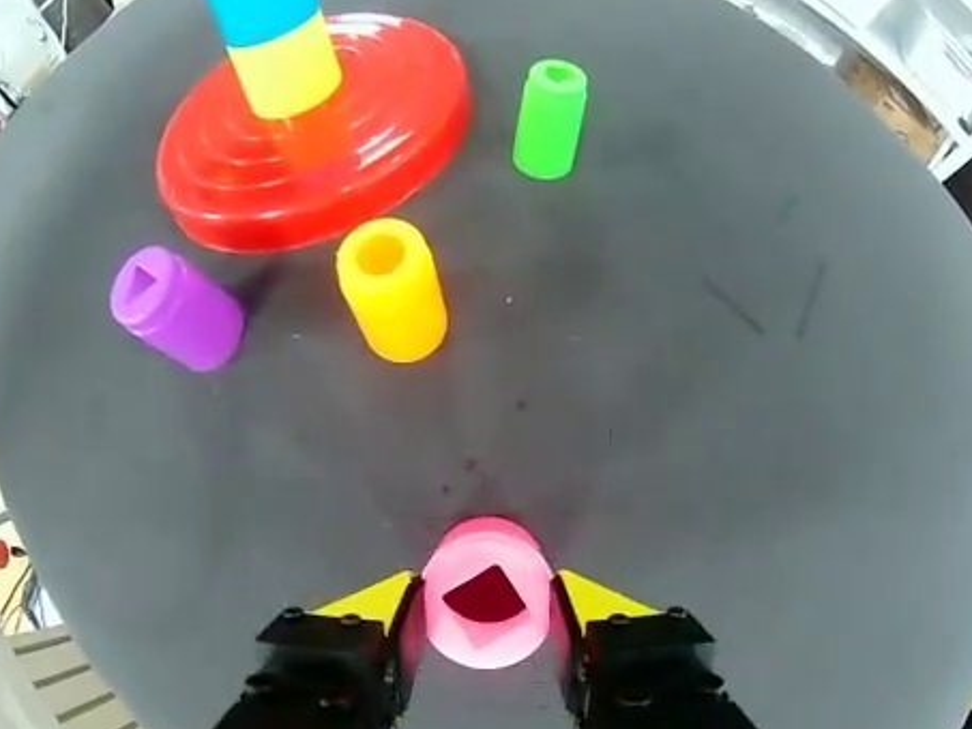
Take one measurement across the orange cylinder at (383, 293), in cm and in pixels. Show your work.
Physical size: about 2.6 cm
Edges: (349, 303), (436, 279)
Apparent size = sqrt((436 - 349)^2 + (303 - 279)^2) = 90 px
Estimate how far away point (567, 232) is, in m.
0.180
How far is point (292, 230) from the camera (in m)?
0.163
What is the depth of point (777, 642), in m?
0.154
